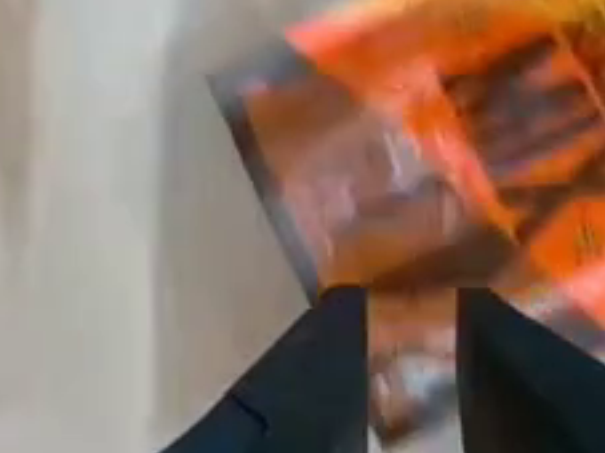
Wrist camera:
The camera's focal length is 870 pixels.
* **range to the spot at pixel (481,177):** 14cm
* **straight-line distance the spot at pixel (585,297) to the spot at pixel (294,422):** 8cm
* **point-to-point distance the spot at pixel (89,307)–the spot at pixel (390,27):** 8cm
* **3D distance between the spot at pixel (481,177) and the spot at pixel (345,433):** 8cm
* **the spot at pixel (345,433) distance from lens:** 7cm
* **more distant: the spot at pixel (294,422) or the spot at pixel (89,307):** the spot at pixel (89,307)
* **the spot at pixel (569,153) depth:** 14cm
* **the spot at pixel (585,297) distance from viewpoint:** 14cm
